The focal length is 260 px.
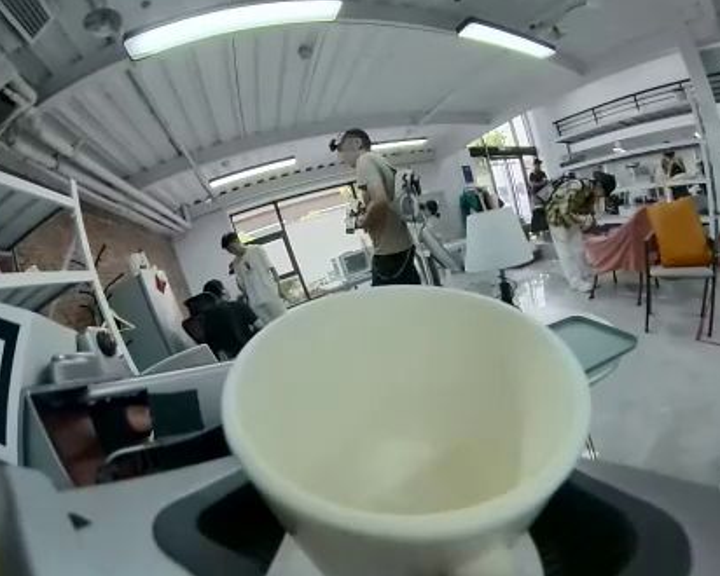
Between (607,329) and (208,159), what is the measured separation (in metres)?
3.899

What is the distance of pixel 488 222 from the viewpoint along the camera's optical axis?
26.95 inches

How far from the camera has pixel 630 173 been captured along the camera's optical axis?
2046 millimetres

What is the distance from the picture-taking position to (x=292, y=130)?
319.2 cm

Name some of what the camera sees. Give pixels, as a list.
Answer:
- cup (404,437)

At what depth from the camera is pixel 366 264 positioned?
2454 mm

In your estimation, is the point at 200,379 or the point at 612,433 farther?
the point at 612,433

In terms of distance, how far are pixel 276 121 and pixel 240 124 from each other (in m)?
0.435

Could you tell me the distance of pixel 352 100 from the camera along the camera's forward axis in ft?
9.764

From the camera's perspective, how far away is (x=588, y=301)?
6.359ft

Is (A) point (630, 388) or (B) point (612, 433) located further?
(A) point (630, 388)

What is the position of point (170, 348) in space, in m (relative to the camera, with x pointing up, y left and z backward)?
(-0.438, 1.547, -1.927)

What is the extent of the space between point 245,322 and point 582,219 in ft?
10.624

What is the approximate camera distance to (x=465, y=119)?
3.850m

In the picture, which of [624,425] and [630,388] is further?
[630,388]

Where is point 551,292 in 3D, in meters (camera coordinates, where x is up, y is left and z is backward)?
(0.005, -2.114, -2.497)

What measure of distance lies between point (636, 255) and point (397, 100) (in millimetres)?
3278

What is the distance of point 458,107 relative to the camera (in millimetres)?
3614
